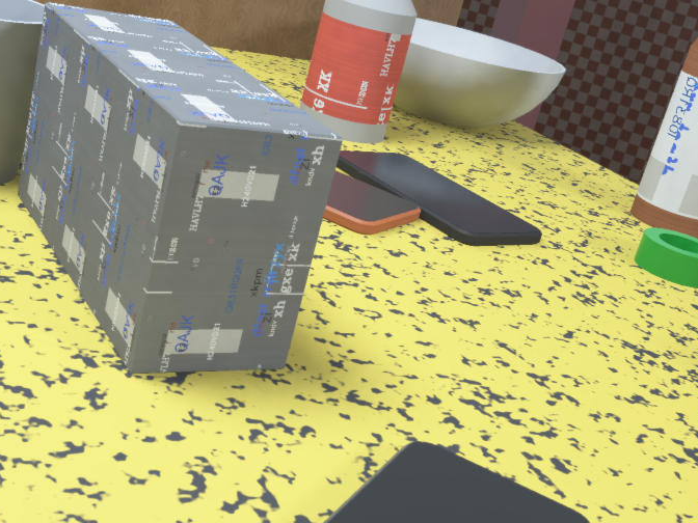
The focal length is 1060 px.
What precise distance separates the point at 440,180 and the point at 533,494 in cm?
37.7

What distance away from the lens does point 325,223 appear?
592 millimetres

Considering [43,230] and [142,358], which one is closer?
[142,358]

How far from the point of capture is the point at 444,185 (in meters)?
0.699

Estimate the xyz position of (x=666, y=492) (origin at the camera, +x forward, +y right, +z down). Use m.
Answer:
(0.400, 0.118, 0.086)

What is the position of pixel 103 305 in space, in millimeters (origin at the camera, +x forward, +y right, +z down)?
(405, -95, 17)

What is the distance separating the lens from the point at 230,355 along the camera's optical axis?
15.62 inches

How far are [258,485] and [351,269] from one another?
213 millimetres

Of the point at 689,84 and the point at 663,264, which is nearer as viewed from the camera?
the point at 663,264

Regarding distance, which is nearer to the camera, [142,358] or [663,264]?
[142,358]

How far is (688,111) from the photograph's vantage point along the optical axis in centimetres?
74.0

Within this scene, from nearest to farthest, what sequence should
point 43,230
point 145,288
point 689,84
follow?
point 145,288 < point 43,230 < point 689,84

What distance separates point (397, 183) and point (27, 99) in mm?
253

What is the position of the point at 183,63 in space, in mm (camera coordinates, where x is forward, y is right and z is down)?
(429, -68, -81)

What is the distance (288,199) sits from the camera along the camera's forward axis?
0.380 m

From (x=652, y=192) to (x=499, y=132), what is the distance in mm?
211

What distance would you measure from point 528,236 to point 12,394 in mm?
374

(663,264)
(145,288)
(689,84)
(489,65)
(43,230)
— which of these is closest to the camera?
(145,288)

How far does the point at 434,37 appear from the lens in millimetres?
1027

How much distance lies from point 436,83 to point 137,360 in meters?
0.541

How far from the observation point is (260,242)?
15.03 inches

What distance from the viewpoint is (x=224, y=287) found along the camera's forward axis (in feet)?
1.255

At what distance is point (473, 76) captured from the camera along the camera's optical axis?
2.807 ft
